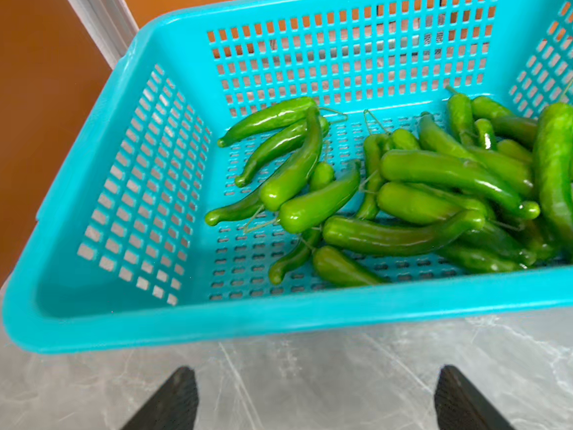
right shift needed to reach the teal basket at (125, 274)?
No.
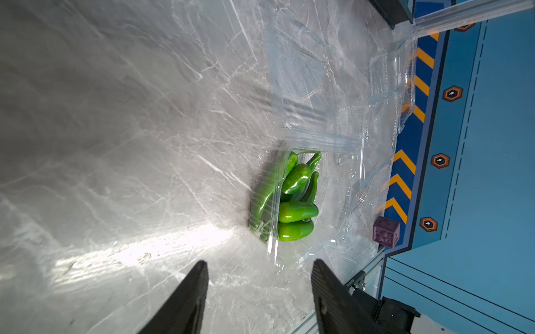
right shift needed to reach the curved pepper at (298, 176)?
Yes.
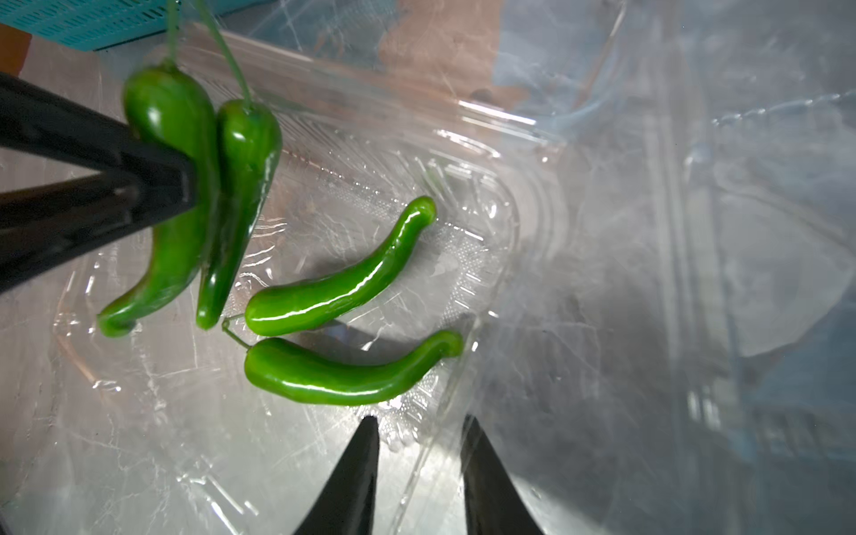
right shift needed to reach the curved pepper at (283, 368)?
No.
